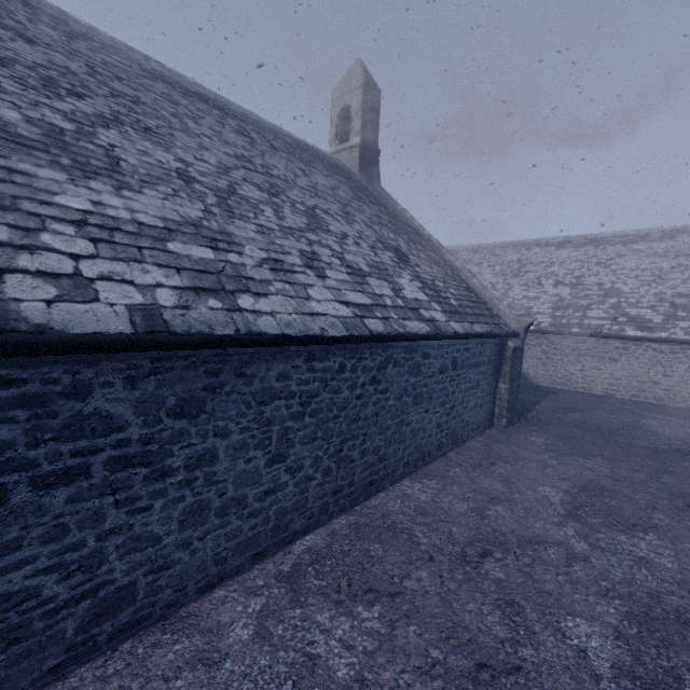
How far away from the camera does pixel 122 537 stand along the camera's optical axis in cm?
311

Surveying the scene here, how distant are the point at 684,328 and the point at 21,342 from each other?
20890 millimetres

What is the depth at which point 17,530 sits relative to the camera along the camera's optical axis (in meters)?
2.57

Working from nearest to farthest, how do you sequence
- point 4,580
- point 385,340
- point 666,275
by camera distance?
point 4,580
point 385,340
point 666,275

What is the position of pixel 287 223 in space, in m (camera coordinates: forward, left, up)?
(6.24, 1.04, 2.19)

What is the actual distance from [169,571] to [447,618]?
292 cm

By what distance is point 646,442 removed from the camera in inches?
385

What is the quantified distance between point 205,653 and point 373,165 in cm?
1464

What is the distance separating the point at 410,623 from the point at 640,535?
4279 millimetres

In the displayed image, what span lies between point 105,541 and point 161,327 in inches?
76.0

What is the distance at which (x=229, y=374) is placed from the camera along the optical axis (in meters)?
3.73

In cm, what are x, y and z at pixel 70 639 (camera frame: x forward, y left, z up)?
(289, 230, -247)

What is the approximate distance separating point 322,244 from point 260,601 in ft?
18.0

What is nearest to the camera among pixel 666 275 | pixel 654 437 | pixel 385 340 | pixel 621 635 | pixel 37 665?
pixel 37 665

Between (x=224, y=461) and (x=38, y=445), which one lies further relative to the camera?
(x=224, y=461)

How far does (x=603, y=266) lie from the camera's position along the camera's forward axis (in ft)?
64.1

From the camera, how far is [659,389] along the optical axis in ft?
49.7

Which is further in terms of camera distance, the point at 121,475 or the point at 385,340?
the point at 385,340

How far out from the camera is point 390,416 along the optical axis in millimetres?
6203

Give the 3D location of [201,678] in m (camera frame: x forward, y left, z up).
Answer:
(2.93, 1.22, -2.83)

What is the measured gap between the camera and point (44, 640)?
2.76 meters

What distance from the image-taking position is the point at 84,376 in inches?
109
